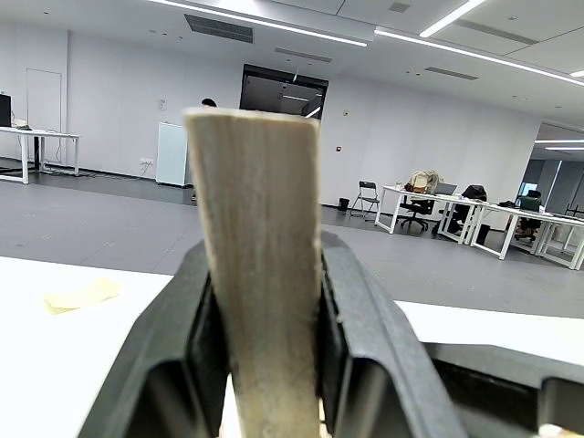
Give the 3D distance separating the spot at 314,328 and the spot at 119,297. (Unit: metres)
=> Looks like 0.433 meters.
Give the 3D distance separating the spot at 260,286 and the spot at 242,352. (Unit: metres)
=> Looks like 0.017 meters.
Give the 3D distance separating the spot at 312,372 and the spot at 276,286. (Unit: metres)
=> Looks like 0.023 meters.
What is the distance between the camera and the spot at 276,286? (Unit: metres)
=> Its depth is about 0.060 meters.
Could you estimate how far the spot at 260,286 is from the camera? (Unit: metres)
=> The depth is 0.060 meters.
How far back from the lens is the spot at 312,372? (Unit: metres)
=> Around 0.065 meters.
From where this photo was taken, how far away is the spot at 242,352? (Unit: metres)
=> I'd estimate 0.064 meters.
